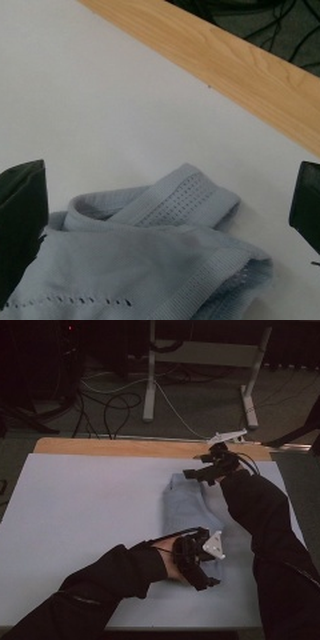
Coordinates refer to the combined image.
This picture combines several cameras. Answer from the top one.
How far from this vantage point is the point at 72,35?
1.132 feet

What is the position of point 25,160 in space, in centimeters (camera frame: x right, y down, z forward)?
(-11.7, 0.1, 24.5)

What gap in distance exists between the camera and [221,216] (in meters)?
0.189

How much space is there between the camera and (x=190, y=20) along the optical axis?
1.230ft

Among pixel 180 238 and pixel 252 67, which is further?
pixel 252 67

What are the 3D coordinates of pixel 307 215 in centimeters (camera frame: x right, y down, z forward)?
(4.4, 1.7, 9.0)

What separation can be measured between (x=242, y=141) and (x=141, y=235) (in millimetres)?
116

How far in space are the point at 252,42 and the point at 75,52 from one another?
1165 millimetres

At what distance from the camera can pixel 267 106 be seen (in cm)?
28.8

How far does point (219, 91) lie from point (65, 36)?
0.197 metres

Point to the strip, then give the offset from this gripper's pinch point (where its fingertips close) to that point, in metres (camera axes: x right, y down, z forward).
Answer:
(283, 85), offset (0.123, -0.081, 0.187)

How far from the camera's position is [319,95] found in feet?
0.952

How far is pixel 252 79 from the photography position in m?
0.309

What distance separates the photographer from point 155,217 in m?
0.191

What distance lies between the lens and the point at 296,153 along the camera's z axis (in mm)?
232

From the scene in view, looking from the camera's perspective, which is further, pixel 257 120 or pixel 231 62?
pixel 231 62

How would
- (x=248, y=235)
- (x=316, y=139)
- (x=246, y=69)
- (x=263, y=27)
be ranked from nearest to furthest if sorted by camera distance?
(x=248, y=235) < (x=316, y=139) < (x=246, y=69) < (x=263, y=27)

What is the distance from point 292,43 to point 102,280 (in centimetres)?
138.5
